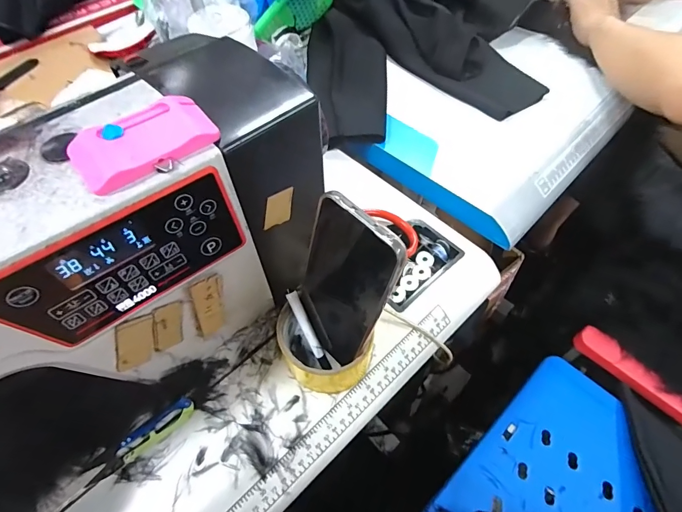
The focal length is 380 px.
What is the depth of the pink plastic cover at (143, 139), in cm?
22.8
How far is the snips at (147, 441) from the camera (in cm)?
34.2
